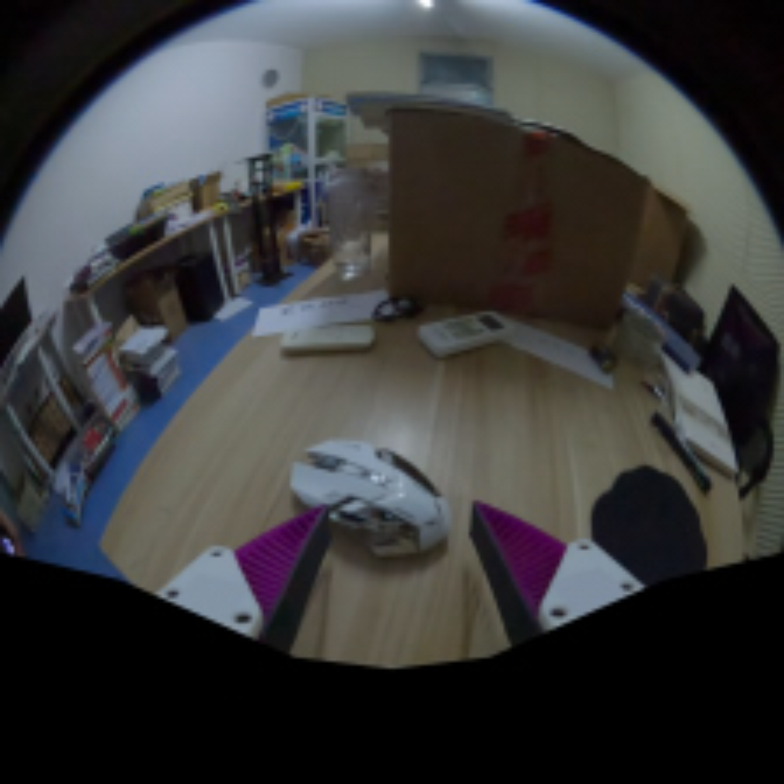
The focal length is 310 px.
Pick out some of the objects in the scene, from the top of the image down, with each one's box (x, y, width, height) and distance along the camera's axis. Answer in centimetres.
- cardboard box: [388, 105, 263, 224], 35.0 cm
- cardboard box: [346, 144, 42, 24], 241.1 cm
- cardboard box: [189, 172, 31, 42], 164.5 cm
- cardboard box: [126, 273, 63, 67], 145.7 cm
- white paper sheet: [252, 290, 136, 46], 45.1 cm
- white paper sheet: [214, 298, 38, 24], 203.6 cm
- black cable: [371, 298, 53, 24], 44.0 cm
- white remote control: [420, 312, 91, 45], 37.3 cm
- white paper sheet: [508, 322, 104, 66], 39.5 cm
- white remote control: [280, 326, 94, 28], 37.6 cm
- white computer mouse: [290, 441, 162, 115], 19.6 cm

